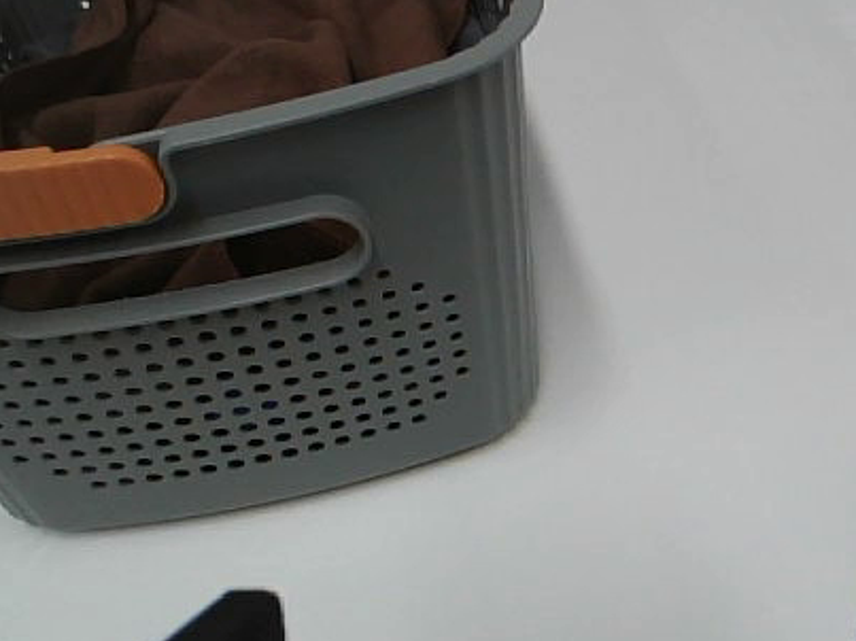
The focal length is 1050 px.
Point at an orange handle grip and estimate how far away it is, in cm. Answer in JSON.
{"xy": [24, 194], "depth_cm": 28.4}
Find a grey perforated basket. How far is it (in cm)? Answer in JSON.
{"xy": [258, 380], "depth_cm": 37.8}
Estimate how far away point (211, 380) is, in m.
0.372
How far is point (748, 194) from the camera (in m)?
0.566
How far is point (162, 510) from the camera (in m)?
0.428
